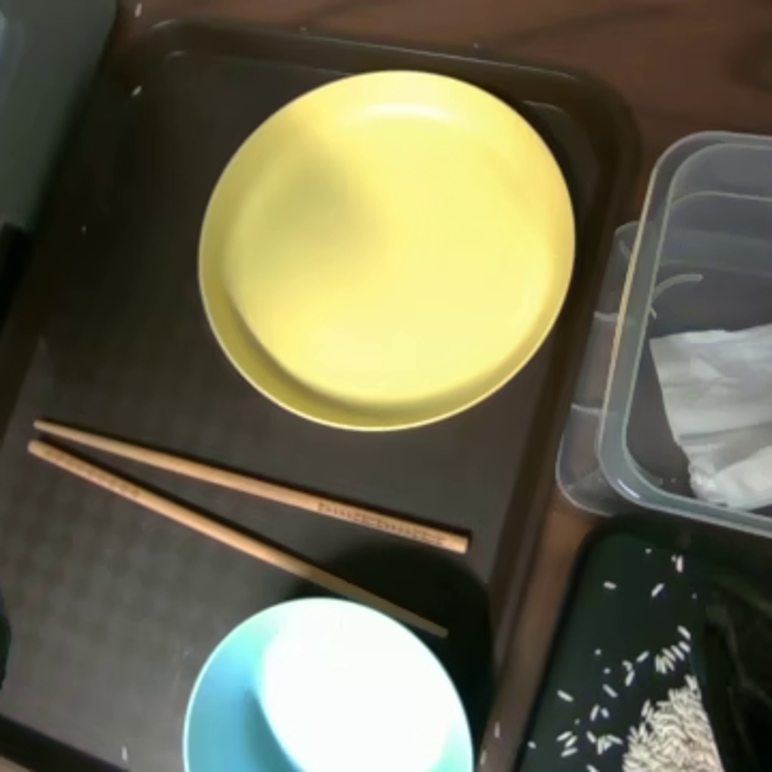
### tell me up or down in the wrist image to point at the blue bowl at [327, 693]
down

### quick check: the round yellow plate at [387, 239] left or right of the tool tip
right

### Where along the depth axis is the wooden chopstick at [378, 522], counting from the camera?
33.8 centimetres

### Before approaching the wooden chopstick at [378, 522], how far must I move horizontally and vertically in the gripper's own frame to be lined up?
right by 1.7 centimetres; down by 13.0 centimetres

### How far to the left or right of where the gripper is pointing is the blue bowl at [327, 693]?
left by 0.8 centimetres

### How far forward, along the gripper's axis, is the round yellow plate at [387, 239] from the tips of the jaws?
28.8 centimetres

